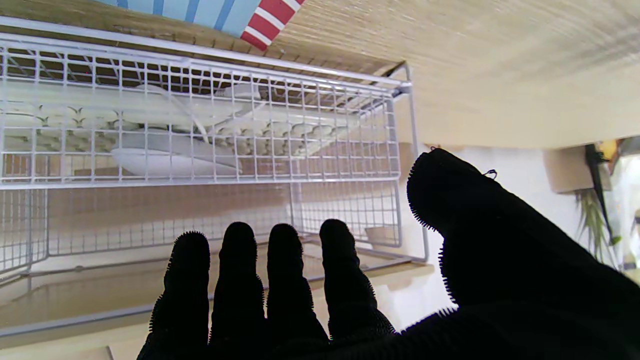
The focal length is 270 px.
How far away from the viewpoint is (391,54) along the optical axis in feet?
0.754

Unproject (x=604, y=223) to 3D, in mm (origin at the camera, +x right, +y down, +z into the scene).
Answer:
(807, 115, 737)

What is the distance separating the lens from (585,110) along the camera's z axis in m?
0.427

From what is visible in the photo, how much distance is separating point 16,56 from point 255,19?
0.132 meters

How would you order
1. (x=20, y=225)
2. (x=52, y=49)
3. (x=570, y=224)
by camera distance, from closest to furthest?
(x=52, y=49), (x=20, y=225), (x=570, y=224)

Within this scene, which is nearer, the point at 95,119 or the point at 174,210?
the point at 95,119

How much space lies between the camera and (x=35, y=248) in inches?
11.92

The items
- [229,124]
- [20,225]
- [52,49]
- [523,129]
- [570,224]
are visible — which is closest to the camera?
[52,49]

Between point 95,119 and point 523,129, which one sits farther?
point 523,129

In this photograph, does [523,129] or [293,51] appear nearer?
[293,51]

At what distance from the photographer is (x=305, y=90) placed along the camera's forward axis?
0.218 m

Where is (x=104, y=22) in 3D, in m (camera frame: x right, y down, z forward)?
(-0.125, -0.097, 0.164)

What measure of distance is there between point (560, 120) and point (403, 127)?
11.64 inches

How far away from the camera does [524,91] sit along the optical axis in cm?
33.7

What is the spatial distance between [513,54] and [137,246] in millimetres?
460

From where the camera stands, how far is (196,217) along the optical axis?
0.375 meters

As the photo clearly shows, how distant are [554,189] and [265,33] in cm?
91.2

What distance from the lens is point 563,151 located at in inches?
29.60

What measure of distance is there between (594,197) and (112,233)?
1102 mm

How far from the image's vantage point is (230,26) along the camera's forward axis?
0.576ft

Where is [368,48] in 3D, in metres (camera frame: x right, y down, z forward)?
(0.046, -0.106, 0.218)

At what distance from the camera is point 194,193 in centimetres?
37.7

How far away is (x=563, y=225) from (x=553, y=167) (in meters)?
0.159
